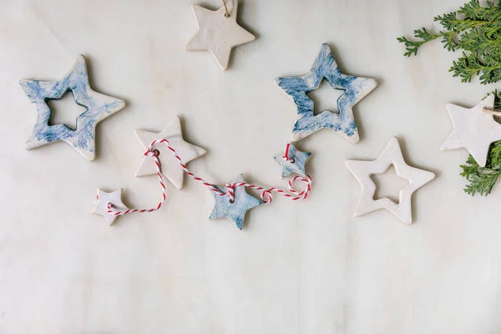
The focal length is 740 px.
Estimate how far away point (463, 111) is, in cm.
71.7
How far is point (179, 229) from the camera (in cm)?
70.0
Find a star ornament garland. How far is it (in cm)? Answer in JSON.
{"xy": [222, 194], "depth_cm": 68.8}
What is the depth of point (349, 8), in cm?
70.9
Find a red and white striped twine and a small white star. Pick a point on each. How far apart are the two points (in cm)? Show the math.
Red and white striped twine: pixel (215, 189), depth ≈ 68.9 cm
Small white star: pixel (380, 168), depth ≈ 70.9 cm
Offset in the image plane ≈ 15.9 cm
Depth offset = 70.9 - 68.9 = 2.0 cm
Straight-line distance = √(offset in the image plane² + depth offset²) = √(15.9² + 2.0²) = 16.0 cm
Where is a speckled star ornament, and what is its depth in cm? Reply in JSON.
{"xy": [80, 98], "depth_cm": 67.7}
